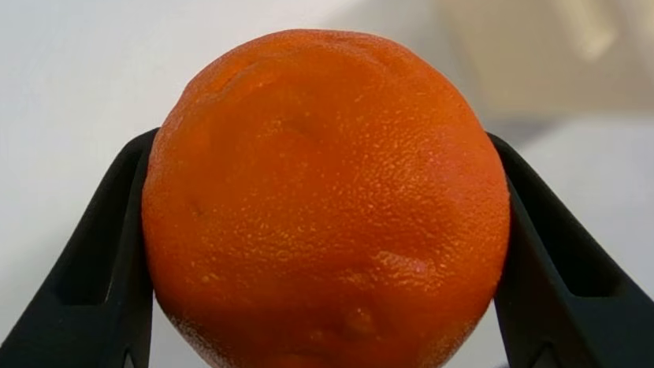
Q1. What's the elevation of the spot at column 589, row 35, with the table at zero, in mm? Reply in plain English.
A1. Its height is 101 millimetres.

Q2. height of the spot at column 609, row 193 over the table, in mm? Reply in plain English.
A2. Its height is 0 millimetres.

